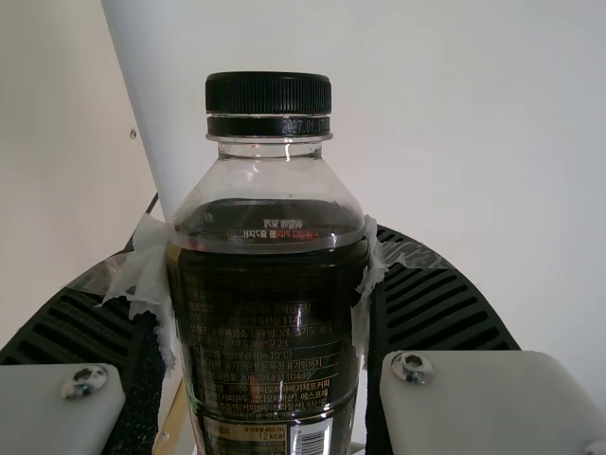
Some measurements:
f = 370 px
Distance, point (276, 170) to point (230, 406)?
A. 0.067 metres
B. 0.145 metres
Answer:
A. 0.067 metres
Estimate the camera's range to point (365, 122).
A. 0.543 metres
B. 0.805 metres
Answer:
A. 0.543 metres
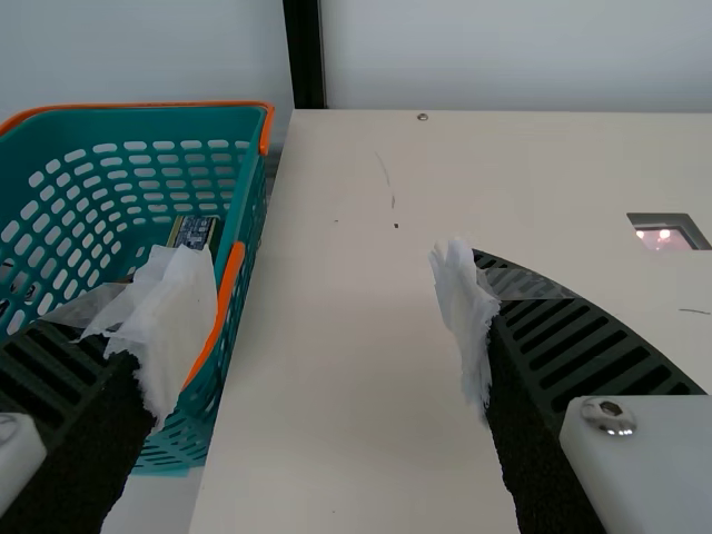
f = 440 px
Distance, point (71, 375) to point (101, 147)?
A. 0.350 metres
B. 0.228 metres
C. 0.536 metres
Answer:
C. 0.536 metres
Estimate the camera's range to point (349, 302).
A. 0.366 metres
B. 0.585 metres
Answer:
A. 0.366 metres
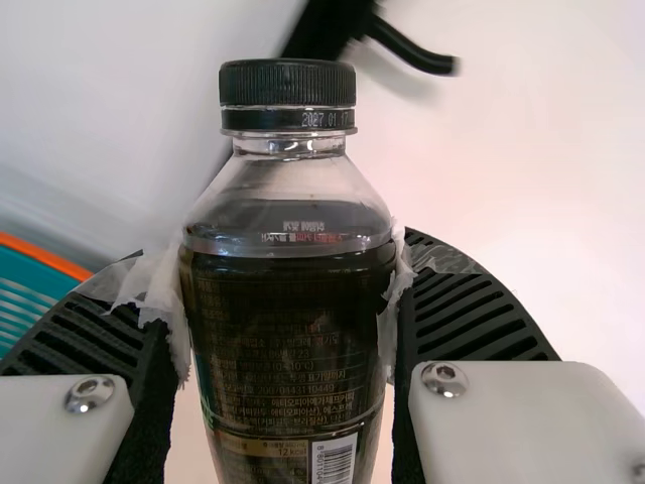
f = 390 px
Distance, point (261, 422) to point (573, 99)?
A. 0.221 metres
B. 0.830 metres
C. 0.534 metres
D. 0.344 metres
Answer:
D. 0.344 metres
Estimate the camera's range to point (194, 108).
A. 0.129 metres
B. 0.647 metres
C. 0.221 metres
D. 0.378 metres
Answer:
D. 0.378 metres
